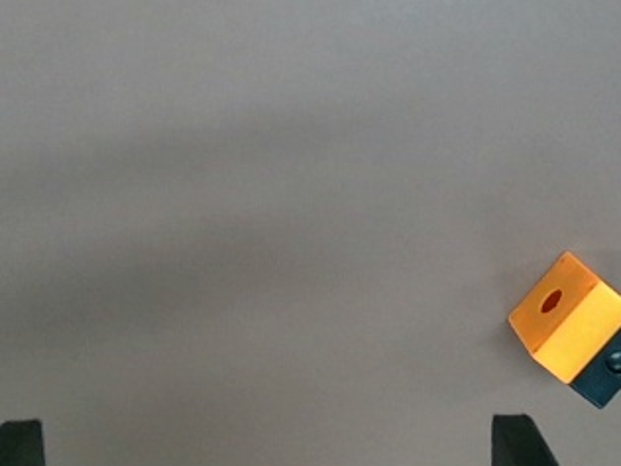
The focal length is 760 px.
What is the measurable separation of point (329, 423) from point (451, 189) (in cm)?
21.5

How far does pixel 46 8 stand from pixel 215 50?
0.420 feet

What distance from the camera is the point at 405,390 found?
0.627 meters

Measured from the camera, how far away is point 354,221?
588 millimetres

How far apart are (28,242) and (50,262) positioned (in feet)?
0.074

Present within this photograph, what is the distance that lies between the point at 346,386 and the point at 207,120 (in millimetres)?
239

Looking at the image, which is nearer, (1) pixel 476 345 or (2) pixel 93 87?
(2) pixel 93 87

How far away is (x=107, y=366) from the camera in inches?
24.51

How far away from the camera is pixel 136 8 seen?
54.7 cm

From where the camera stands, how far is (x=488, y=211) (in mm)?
585

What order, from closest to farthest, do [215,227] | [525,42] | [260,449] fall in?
1. [525,42]
2. [215,227]
3. [260,449]

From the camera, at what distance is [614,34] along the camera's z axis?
54.8cm

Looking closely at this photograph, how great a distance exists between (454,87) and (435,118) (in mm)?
28

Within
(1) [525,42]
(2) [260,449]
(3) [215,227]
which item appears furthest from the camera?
(2) [260,449]

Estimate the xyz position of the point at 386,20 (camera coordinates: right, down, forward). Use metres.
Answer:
(0.056, -0.156, 0.547)

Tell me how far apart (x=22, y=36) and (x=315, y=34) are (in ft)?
0.714

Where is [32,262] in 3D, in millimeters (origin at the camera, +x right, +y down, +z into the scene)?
(-217, 22, 600)

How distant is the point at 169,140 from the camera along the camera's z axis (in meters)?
0.573

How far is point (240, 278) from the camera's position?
1.974ft

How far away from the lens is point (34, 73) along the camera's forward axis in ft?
1.840

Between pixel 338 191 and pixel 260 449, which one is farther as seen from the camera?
pixel 260 449

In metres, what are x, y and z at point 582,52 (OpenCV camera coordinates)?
(0.203, -0.134, 0.551)

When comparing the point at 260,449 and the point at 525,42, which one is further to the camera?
the point at 260,449
